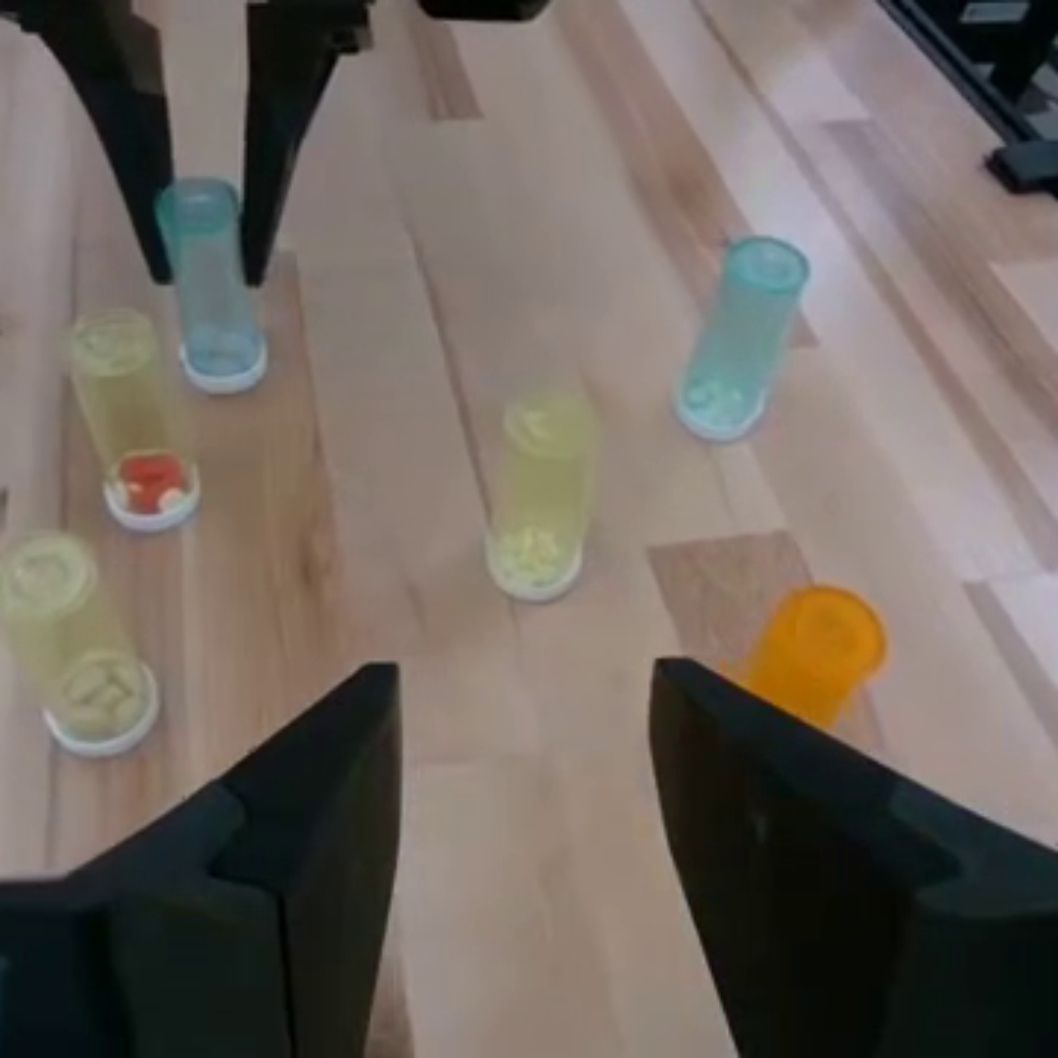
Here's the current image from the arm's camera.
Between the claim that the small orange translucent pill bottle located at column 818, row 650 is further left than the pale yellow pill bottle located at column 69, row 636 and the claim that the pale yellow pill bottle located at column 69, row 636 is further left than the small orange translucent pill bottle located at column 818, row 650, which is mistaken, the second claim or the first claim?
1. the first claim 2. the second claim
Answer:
1. the first claim
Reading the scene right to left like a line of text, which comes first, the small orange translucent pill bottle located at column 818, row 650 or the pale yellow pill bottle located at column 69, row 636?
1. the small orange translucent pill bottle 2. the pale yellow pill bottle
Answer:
1. the small orange translucent pill bottle
